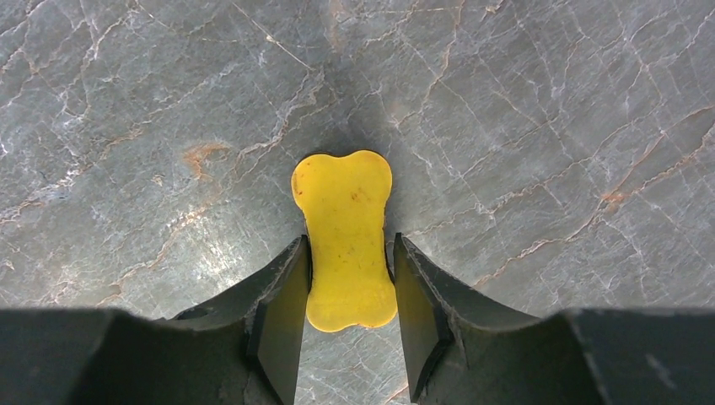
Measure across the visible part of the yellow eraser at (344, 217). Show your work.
Real size ~ 6.4 cm
Edges: (339, 158), (354, 324)
Size in pixels = sqrt((354 - 339)**2 + (324 - 158)**2) = 167 px
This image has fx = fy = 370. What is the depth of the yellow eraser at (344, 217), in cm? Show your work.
Depth = focal length * real size / size in pixels = 370 * 6.4 / 167 = 14.2 cm
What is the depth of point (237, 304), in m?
0.080
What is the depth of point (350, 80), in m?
0.145
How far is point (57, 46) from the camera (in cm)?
13.6
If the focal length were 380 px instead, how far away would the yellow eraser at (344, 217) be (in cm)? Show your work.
Depth = focal length * real size / size in pixels = 380 * 6.4 / 167 = 14.6 cm
